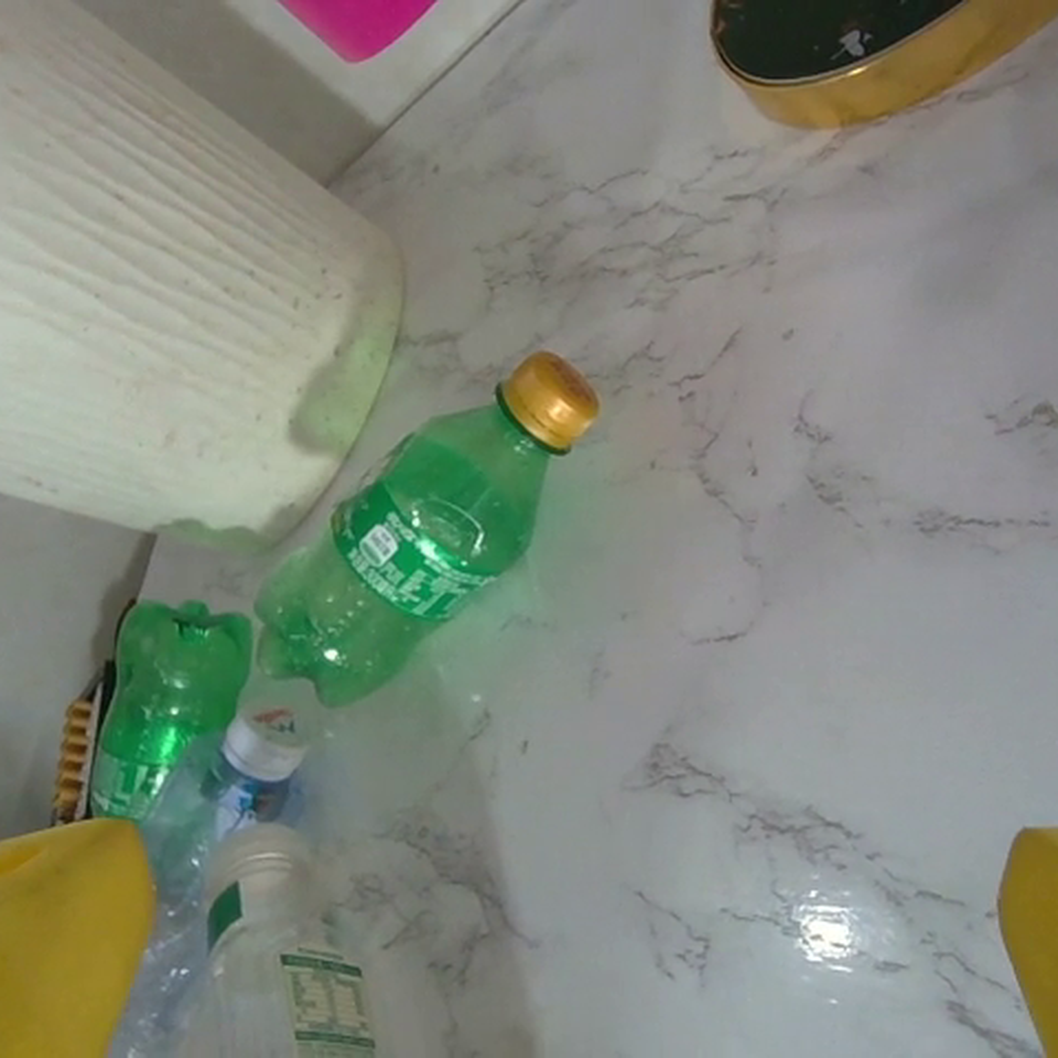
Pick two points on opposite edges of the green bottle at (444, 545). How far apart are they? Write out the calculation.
True size ≈ 5.1 cm
Edges: (377, 478), (481, 582)
Size in pixels = √((481 − 377)² + (582 − 478)²) = 147 px
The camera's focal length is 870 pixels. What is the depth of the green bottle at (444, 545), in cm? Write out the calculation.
Distance = focal length × true size / size in pixels = 870 × 5.1 / 147 = 30.2 cm
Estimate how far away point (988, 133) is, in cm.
23.0
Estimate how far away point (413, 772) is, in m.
0.32
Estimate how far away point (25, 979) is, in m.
0.07
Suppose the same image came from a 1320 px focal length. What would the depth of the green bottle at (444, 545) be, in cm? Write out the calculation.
Distance = focal length × true size / size in pixels = 1320 × 5.1 / 147 = 45.8 cm
